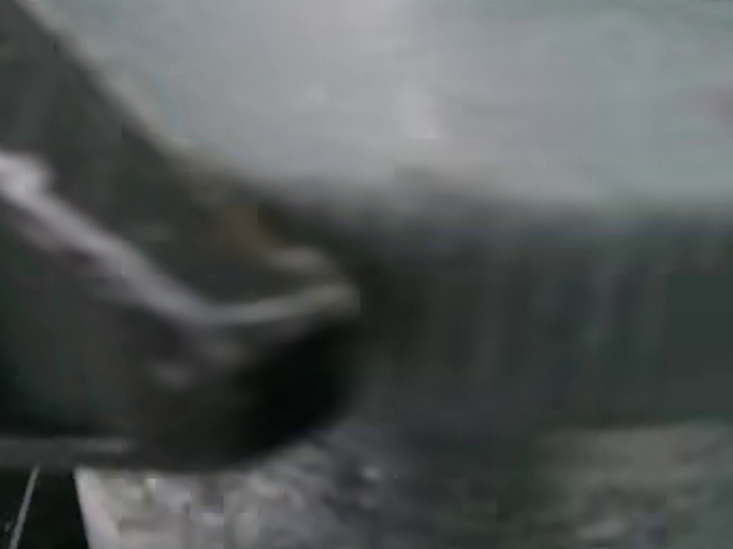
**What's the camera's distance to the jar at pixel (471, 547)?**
0.057 m

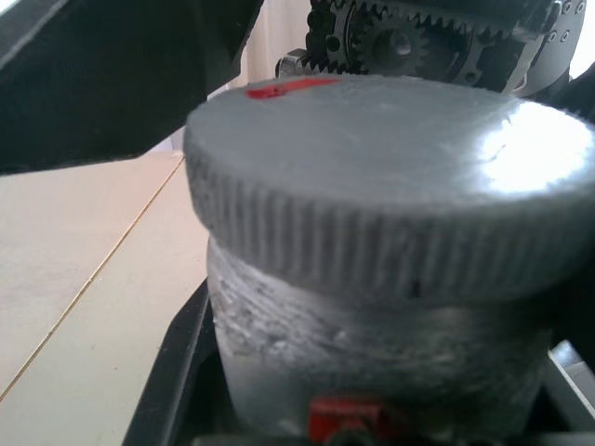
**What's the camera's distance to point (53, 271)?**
0.379 m

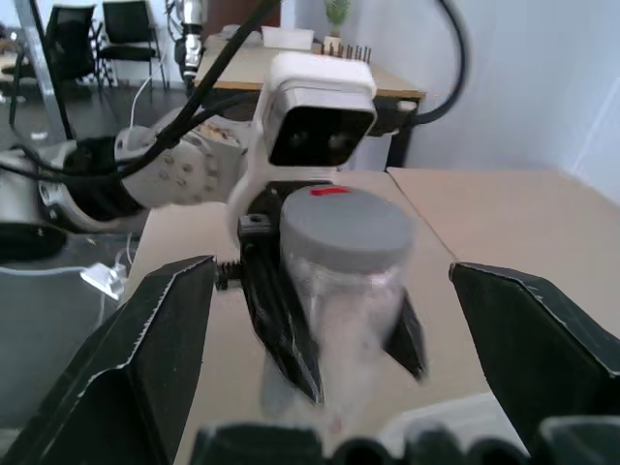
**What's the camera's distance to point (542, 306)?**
0.070 m

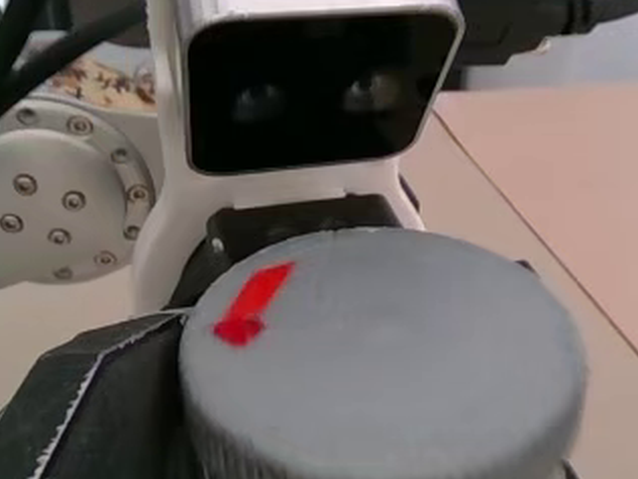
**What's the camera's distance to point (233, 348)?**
0.087 m

